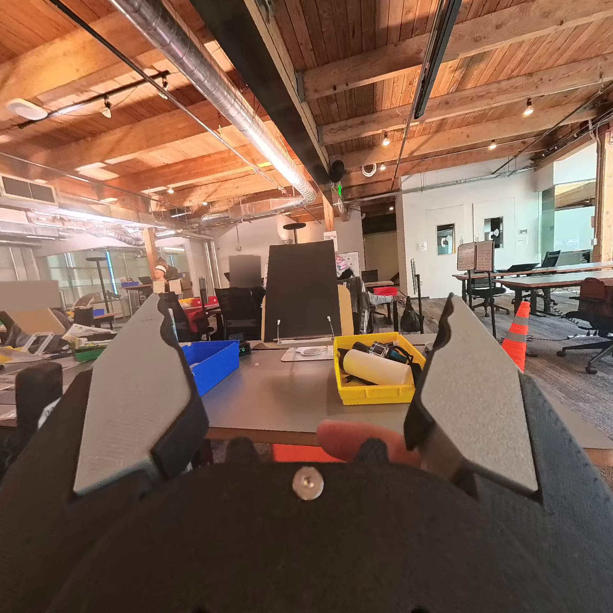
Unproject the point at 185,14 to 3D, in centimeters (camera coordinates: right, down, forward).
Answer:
(-95.4, -230.3, 203.1)

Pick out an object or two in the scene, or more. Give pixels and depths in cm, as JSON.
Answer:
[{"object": "blue bin", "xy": [212, 365], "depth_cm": 80.7}, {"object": "yellow bin", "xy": [376, 393], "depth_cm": 59.1}, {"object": "grey table", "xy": [282, 398], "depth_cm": 69.9}, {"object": "stand", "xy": [305, 342], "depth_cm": 90.4}, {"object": "orange cone", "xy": [517, 335], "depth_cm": 186.7}, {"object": "cream cylinder", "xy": [376, 368], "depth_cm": 65.1}]

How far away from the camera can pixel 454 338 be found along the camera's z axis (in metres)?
0.093

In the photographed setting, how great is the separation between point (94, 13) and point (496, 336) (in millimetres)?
5322

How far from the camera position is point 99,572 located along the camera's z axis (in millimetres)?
39

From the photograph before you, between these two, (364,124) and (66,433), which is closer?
(66,433)

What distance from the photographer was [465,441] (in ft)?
0.200

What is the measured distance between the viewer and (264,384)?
797mm

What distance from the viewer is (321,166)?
4433 millimetres

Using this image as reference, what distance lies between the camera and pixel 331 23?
8.230 feet

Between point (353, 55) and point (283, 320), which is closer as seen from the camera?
point (283, 320)

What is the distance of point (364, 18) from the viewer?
8.161ft

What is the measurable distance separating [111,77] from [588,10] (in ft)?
14.731

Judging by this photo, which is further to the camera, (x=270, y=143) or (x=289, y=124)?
(x=270, y=143)

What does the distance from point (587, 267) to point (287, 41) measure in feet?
16.334

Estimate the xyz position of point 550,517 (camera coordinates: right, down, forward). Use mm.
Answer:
(46, 40, 49)

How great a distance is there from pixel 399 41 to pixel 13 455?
4.155m

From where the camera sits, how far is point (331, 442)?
11.2 cm
